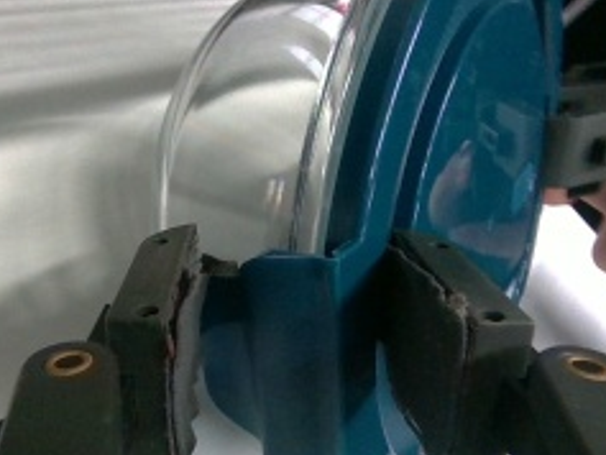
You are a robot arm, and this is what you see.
- Is it the case that the spot at pixel x=346, y=65 lies farther from the camera than the spot at pixel x=469, y=126?
- No.
- Is it the case that the spot at pixel x=42, y=300 lies farther from the camera than the spot at pixel x=382, y=139?
- Yes.
- Is it the case that the spot at pixel x=389, y=246 lies farther from the camera than the spot at pixel x=80, y=371?
- Yes.
- Find the distance between the spot at pixel x=147, y=37 and the camera.
- Approximately 0.245 meters.
- Judging from the image, how far is the spot at pixel x=80, y=371 from the spot at pixel x=42, y=300?
- It comes to 0.094 meters.
